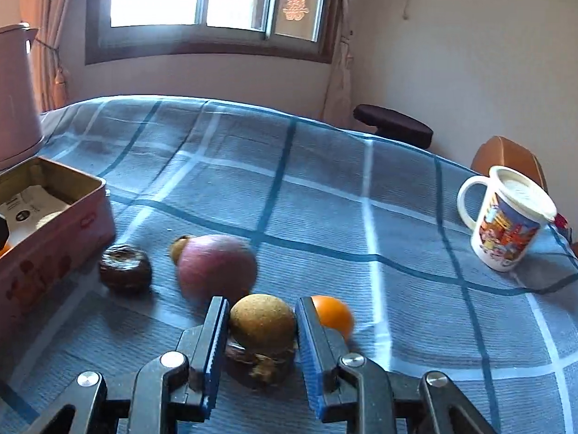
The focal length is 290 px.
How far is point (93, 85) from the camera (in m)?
0.923
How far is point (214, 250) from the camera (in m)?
0.159
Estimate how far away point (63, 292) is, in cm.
16.6
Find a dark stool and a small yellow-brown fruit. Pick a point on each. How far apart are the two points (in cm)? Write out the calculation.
Dark stool: pixel (396, 126), depth ≈ 164.8 cm
Small yellow-brown fruit: pixel (262, 322), depth ≈ 10.6 cm
Gap in the image plane ≈ 116.9 cm
Depth gap = 164.8 − 10.6 = 154.2 cm
Total distance = √(gap in the image plane² + depth gap²) = √(116.9² + 154.2²) = 193.5 cm
